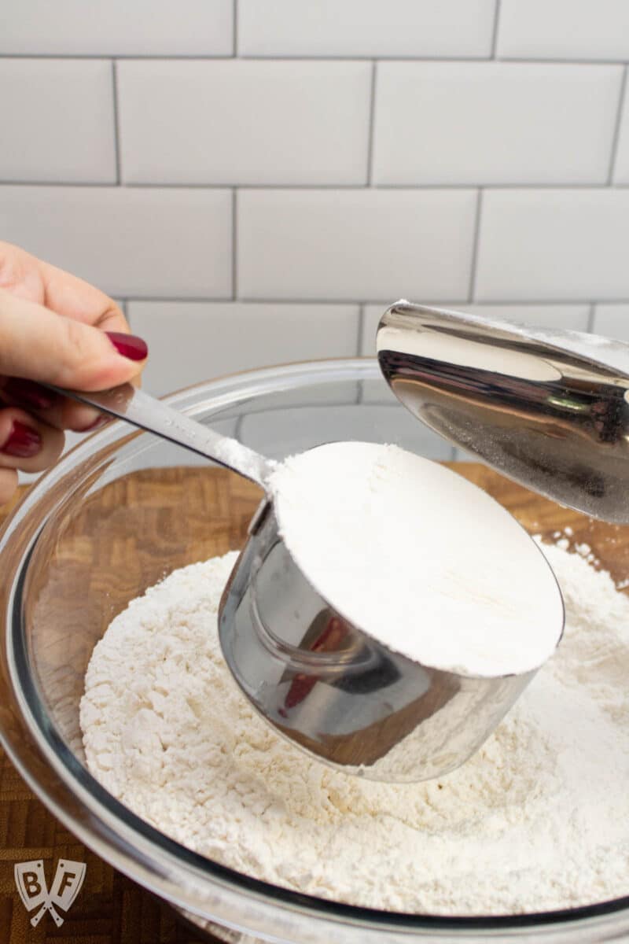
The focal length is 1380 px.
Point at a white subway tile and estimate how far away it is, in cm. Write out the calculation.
Position in the image: (244, 122)
Opposite edges: (119, 119), (367, 122)
Size in the image = sqrt((367 - 119)^2 + (122 - 119)^2) = 248 px
Physical size ≈ 15.0 cm
Depth = focal length * physical size / size in the image = 1380 * 15.0 / 248 = 83.5 cm
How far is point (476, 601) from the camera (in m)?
0.582
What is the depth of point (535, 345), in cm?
61.2
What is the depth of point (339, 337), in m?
0.914
